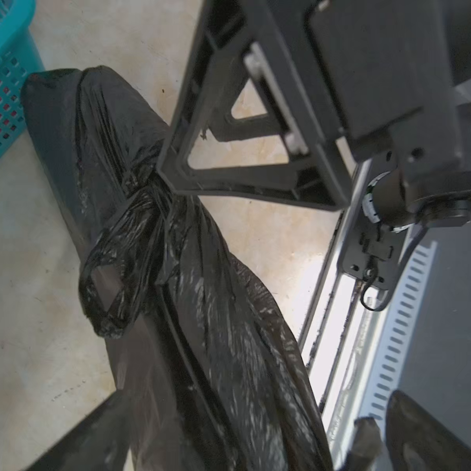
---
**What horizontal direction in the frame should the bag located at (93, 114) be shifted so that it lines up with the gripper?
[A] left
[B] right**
[B]

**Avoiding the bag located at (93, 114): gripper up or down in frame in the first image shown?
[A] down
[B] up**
[A]

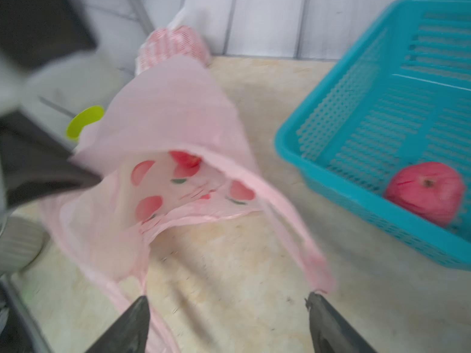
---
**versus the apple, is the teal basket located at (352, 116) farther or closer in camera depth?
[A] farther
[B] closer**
[A]

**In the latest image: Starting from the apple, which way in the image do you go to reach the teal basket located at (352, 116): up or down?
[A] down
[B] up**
[B]

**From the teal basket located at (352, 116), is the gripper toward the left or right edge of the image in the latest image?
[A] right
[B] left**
[B]

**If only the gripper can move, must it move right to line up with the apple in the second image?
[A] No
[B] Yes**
[B]

